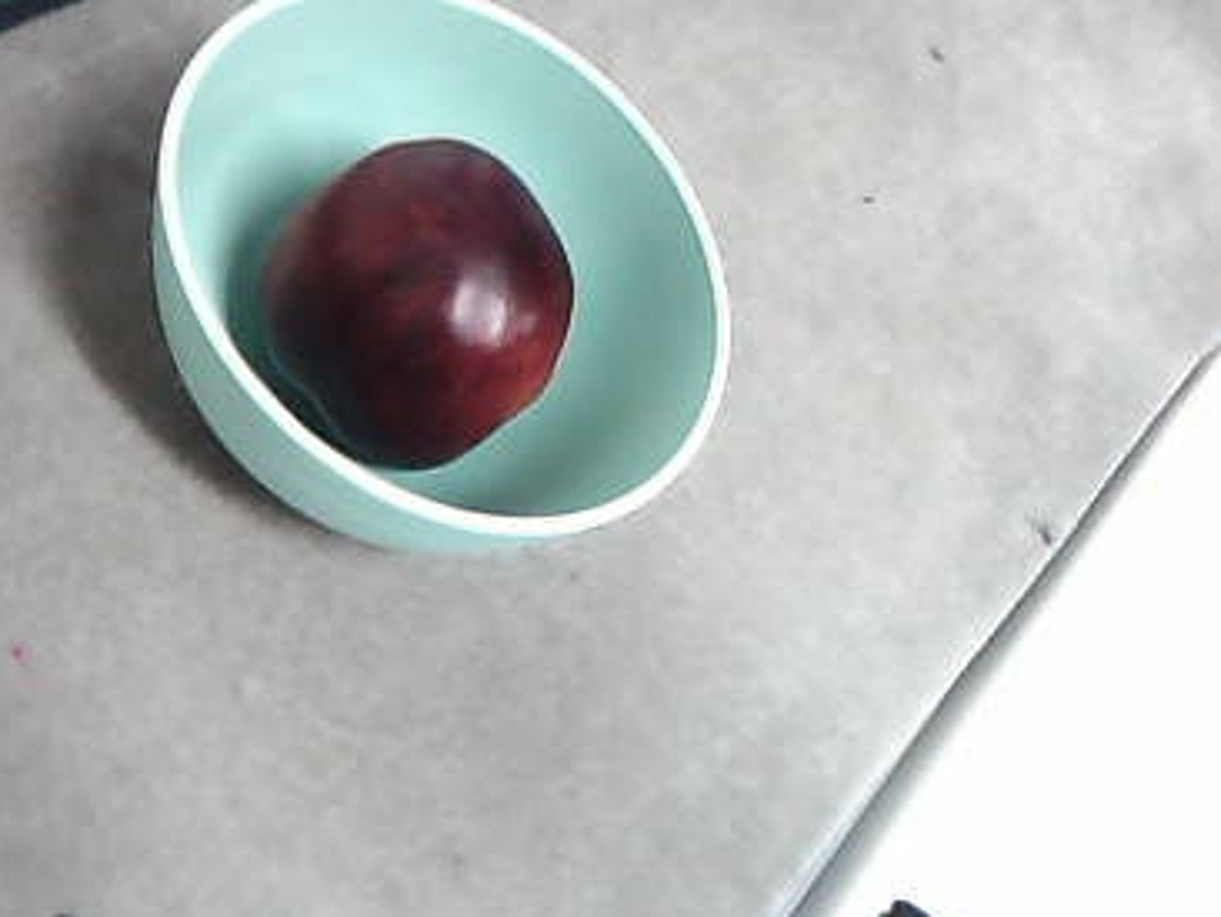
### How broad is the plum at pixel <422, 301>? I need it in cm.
5.9 centimeters.

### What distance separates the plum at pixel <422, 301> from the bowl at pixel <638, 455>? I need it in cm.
5.6 centimeters.

